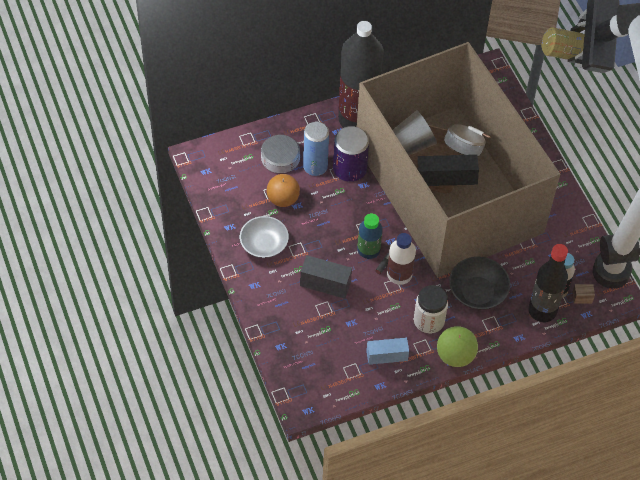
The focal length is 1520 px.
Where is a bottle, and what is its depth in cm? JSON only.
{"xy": [370, 237], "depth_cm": 313.4}
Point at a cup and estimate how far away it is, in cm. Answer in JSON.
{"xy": [414, 134], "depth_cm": 321.4}
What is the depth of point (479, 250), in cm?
316.8
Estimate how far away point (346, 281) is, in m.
3.10
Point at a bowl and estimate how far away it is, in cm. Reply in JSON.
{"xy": [264, 236], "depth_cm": 322.1}
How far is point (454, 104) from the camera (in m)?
3.41
